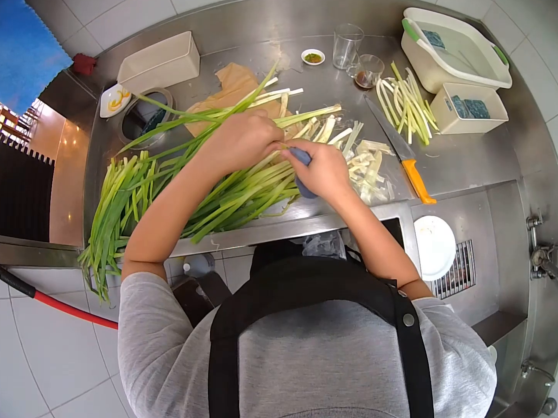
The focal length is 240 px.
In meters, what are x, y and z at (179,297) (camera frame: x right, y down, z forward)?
(-0.540, 0.470, 1.132)

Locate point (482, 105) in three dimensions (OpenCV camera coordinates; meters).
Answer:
(0.690, -0.363, 0.522)

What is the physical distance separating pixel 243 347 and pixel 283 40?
849mm

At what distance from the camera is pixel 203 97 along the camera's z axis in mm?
635

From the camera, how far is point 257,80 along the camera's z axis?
2.068 feet

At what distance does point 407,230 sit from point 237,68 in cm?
66.1

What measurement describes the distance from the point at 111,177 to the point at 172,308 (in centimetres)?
53.6

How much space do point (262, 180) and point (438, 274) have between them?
0.70 m

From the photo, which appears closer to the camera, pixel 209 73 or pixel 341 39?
pixel 341 39

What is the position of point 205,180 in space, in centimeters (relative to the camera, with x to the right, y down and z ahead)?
(-9.3, -3.7, 28.8)

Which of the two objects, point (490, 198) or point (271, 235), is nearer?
point (271, 235)

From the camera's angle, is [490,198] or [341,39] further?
[490,198]

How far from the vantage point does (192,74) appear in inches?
24.70

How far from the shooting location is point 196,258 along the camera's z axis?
122.0 centimetres

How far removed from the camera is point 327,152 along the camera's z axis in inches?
13.47

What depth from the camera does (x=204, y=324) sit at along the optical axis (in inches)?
9.53

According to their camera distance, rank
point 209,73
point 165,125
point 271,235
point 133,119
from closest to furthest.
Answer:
point 271,235 < point 165,125 < point 209,73 < point 133,119

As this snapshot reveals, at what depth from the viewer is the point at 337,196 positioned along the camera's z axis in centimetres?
34.1

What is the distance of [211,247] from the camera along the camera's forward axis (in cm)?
51.4

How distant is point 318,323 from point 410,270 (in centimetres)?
21.0

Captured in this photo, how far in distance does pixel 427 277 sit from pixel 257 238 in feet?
2.07

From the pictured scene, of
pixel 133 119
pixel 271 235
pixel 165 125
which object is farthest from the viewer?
pixel 133 119

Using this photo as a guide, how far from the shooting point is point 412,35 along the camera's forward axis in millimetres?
447
